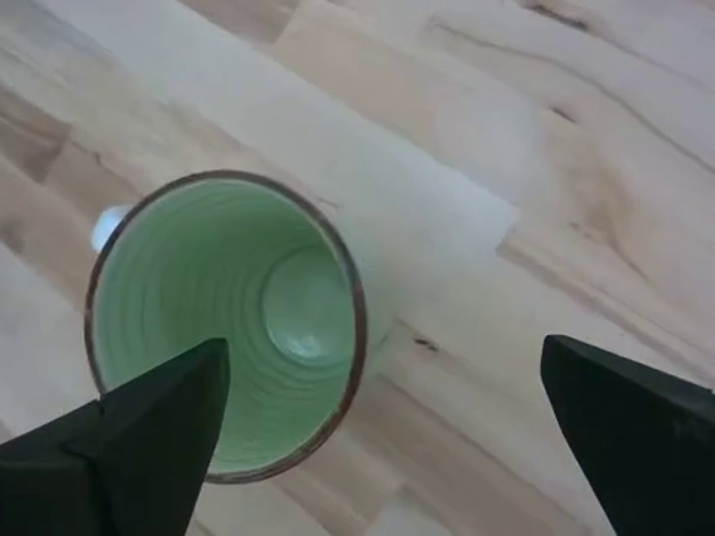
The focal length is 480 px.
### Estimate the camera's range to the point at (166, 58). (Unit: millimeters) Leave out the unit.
261

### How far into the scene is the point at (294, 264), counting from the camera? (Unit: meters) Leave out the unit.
0.228

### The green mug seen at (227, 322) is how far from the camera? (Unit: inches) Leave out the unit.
8.1

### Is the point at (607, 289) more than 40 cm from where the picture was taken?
no

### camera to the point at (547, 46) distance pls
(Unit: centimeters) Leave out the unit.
21.6

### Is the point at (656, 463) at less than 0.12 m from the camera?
yes

